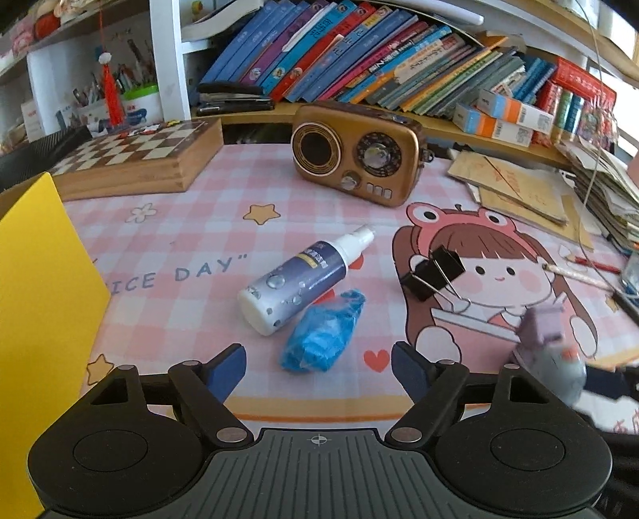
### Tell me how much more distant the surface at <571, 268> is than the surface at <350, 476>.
Around 7.8 in.

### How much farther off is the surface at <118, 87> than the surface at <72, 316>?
Around 11.9 in.

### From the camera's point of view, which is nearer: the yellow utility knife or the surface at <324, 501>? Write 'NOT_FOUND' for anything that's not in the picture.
NOT_FOUND

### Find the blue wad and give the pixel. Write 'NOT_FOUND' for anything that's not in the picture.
<322, 339>

